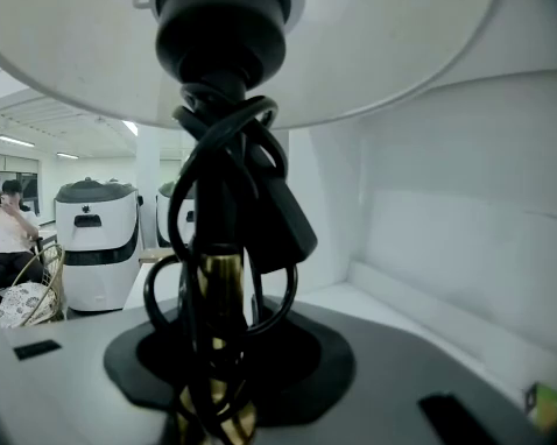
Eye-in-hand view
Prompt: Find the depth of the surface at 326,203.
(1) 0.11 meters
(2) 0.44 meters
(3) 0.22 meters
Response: 2

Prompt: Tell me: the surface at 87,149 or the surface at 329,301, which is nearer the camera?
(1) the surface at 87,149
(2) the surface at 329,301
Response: 2

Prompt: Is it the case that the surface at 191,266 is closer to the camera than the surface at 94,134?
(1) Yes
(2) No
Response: 1

